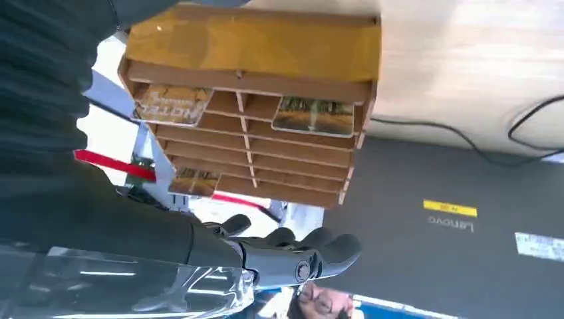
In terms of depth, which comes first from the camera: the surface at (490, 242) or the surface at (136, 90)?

The nearer one is the surface at (136, 90).

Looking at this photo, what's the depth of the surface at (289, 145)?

I'd say 0.285 meters.

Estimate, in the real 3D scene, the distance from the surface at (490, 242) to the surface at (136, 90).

About 0.474 meters.

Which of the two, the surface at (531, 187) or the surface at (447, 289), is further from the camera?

It's the surface at (531, 187).

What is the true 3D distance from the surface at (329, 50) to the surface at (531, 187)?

I get 0.415 meters.

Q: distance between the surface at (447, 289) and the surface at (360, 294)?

Estimated: 0.112 meters.

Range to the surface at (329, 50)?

It's 0.220 meters away.

